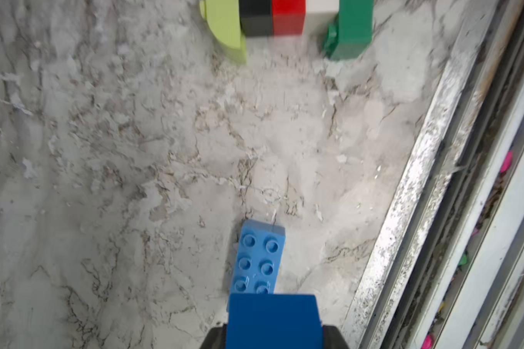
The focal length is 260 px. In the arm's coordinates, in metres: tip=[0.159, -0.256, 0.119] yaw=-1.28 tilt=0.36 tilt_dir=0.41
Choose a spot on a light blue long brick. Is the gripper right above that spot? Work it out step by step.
Light blue long brick: at (258, 259)
Spot straight below the gripper: (268, 337)
Error right in the image ~ -0.011 m
Error up in the image ~ -0.005 m, after correcting for the viewing angle (in raw pixels, the point is above the landing spot)
Image right, in the arm's axes = (cos(yaw), sin(yaw)) = (cos(-1.28), sin(-1.28)) = (0.287, -0.958)
Image up, in the arm's axes = (-sin(yaw), cos(yaw)) = (0.958, 0.287)
Move = error right * image right + error up * image up = -0.011 * (0.287, -0.958) + (-0.005) * (0.958, 0.287) = (-0.008, 0.009) m
Target = tip + move = (0.159, -0.256) + (-0.008, 0.009) = (0.151, -0.247) m
Length of the move = sqrt((-0.008)**2 + 0.009**2) = 0.012 m
Lined up (within 0.02 m)? 0.012 < 0.02, so yes
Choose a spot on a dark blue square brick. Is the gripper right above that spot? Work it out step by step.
Dark blue square brick: at (273, 314)
Spot straight below the gripper: (268, 337)
Error right in the image ~ 0.002 m
Error up in the image ~ 0.015 m
Image right, in the arm's axes = (cos(yaw), sin(yaw)) = (cos(-1.28), sin(-1.28)) = (0.287, -0.958)
Image up, in the arm's axes = (-sin(yaw), cos(yaw)) = (0.958, 0.287)
Move = error right * image right + error up * image up = 0.002 * (0.287, -0.958) + 0.015 * (0.958, 0.287) = (0.015, 0.002) m
Target = tip + move = (0.159, -0.256) + (0.015, 0.002) = (0.174, -0.254) m
Length of the move = sqrt(0.015**2 + 0.002**2) = 0.015 m
Lined up (within 0.02 m)? 0.015 < 0.02, so yes
